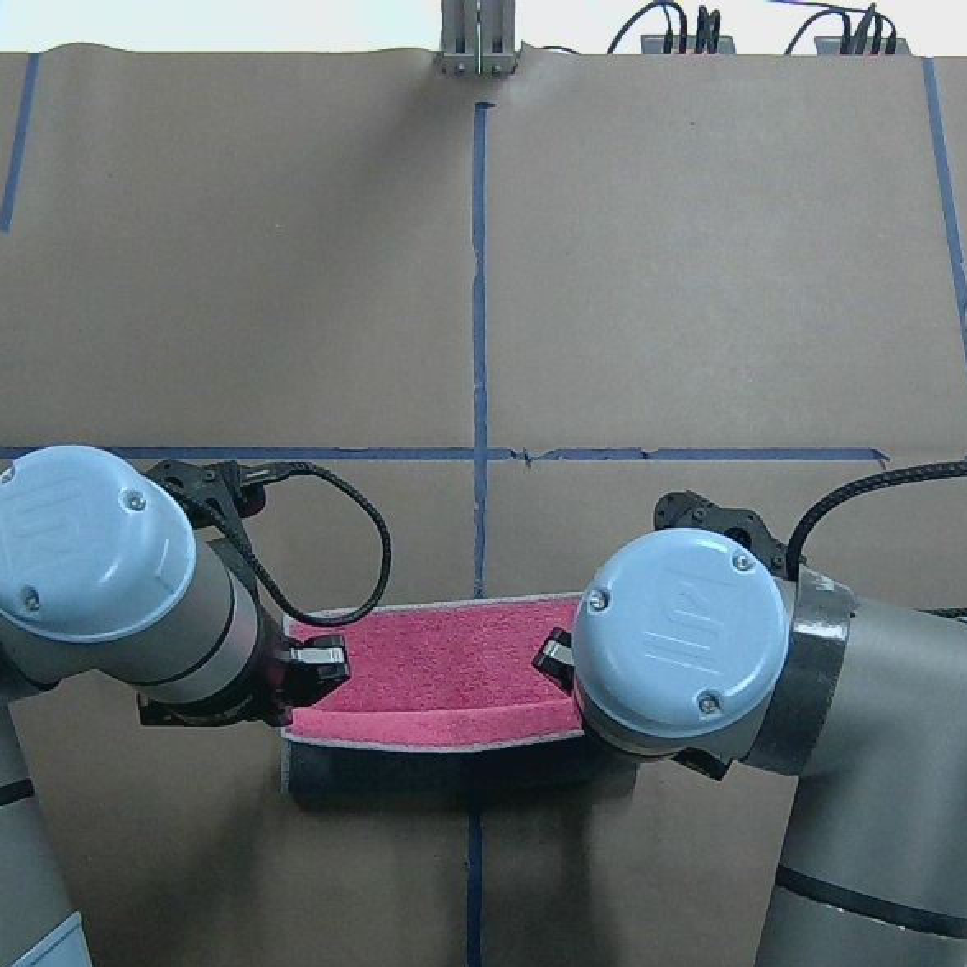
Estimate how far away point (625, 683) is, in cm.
41.7
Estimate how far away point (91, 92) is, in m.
1.014
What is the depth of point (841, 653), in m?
0.431
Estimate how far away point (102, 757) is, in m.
0.813
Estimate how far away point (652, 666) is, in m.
0.413
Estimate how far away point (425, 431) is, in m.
0.902
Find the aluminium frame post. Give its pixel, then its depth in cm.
(477, 37), 98.9 cm
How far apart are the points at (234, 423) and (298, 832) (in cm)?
32.6
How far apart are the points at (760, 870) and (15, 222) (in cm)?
79.7
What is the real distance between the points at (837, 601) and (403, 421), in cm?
51.8
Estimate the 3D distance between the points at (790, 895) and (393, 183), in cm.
74.7
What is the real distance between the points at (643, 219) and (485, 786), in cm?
50.3
